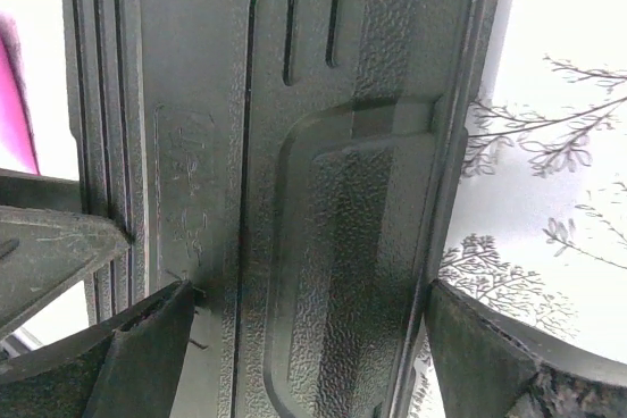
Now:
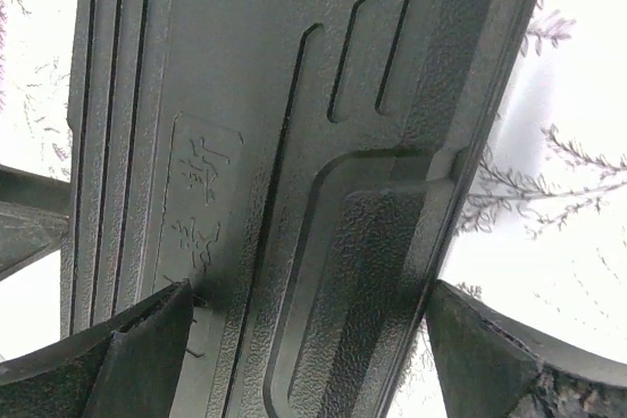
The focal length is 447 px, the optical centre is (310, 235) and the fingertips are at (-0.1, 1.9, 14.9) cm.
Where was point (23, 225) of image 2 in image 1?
[59, 236]
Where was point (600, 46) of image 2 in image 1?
out of view
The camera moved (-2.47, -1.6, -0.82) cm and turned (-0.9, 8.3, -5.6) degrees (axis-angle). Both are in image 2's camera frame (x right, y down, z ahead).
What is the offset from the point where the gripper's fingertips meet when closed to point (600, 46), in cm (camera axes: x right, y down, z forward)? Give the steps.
In image 1: out of view, so can't triangulate
Depth ≈ 13.4 cm
Right of the camera ≈ 8.8 cm
Down from the camera ≈ -5.8 cm
From the fingertips = (right, down, depth) - fingertips = (8.8, -5.8, 13.4) - (-0.1, 1.9, 14.9) = (8.9, -7.7, -1.5) cm
Would the fingertips close on that exact spot? no
